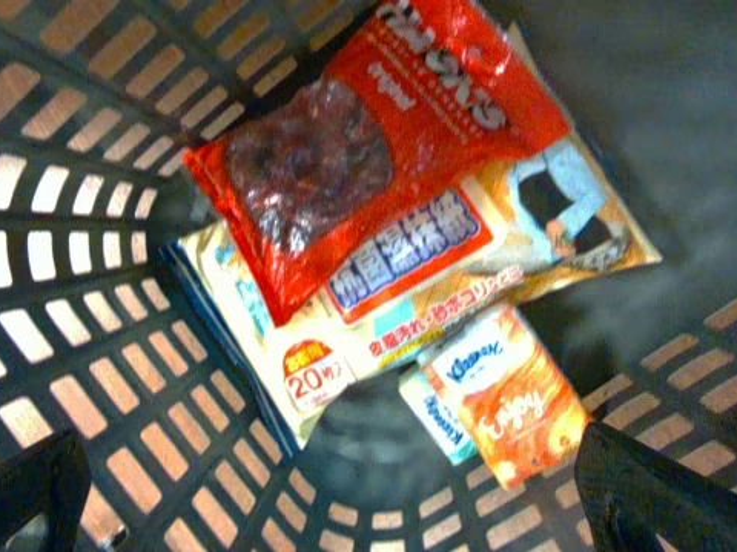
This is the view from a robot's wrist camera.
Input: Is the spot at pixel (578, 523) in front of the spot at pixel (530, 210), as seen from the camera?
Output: Yep.
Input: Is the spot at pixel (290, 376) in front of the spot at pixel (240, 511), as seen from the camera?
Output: Nope.
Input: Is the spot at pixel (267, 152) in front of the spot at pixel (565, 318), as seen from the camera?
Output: Yep.
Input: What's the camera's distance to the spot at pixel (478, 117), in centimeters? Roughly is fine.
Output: 22 centimetres.
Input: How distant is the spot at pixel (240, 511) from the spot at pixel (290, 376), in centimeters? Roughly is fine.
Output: 7 centimetres.
